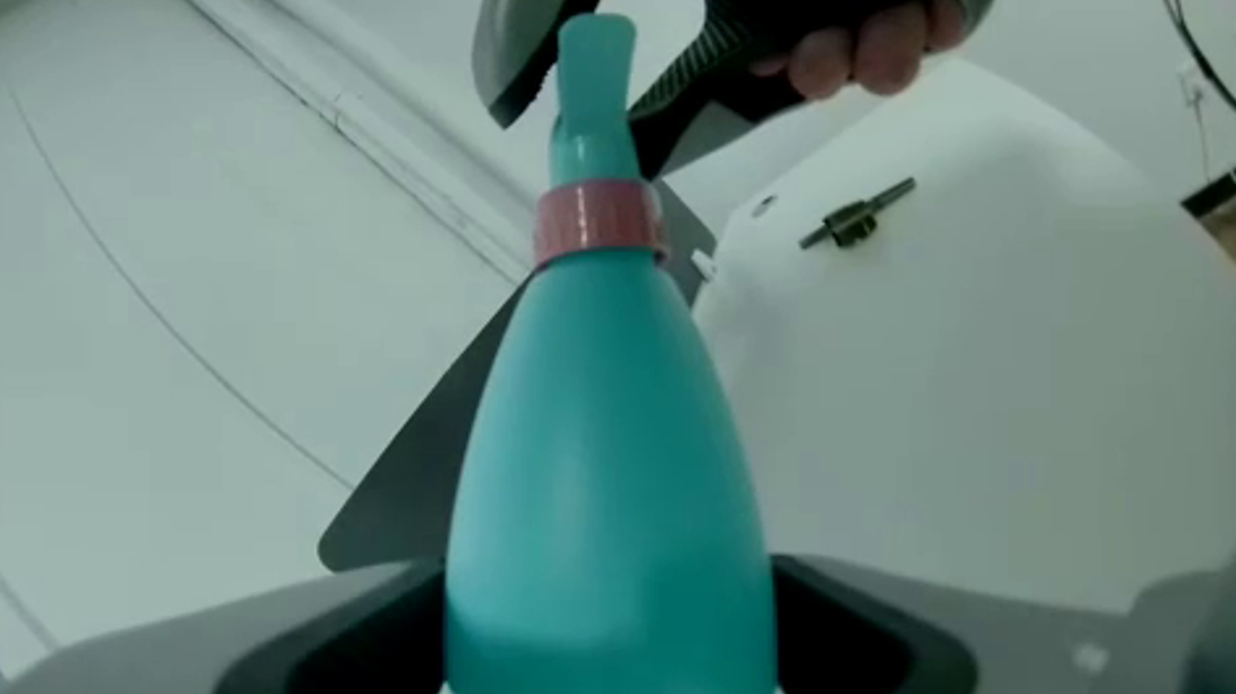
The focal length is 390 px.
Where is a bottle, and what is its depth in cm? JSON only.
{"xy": [608, 635], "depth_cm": 6.4}
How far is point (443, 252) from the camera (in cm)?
74.0
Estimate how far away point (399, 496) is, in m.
0.333
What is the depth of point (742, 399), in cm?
41.0
